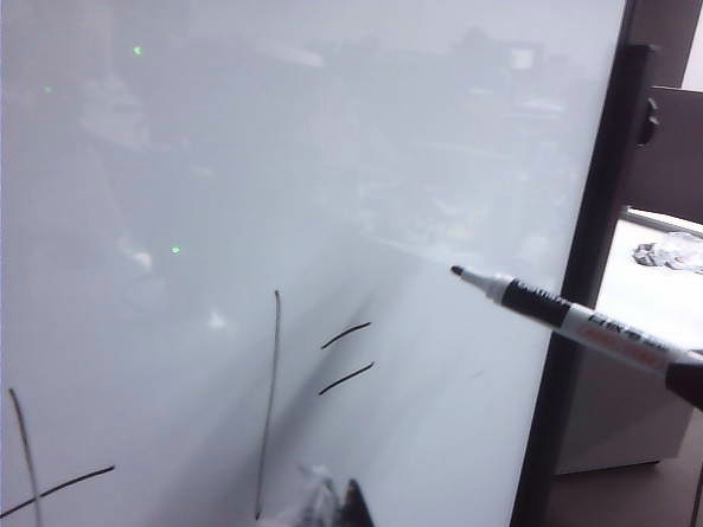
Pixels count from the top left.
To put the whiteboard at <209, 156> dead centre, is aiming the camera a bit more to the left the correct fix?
yes
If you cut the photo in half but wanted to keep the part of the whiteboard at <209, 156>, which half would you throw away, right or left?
right
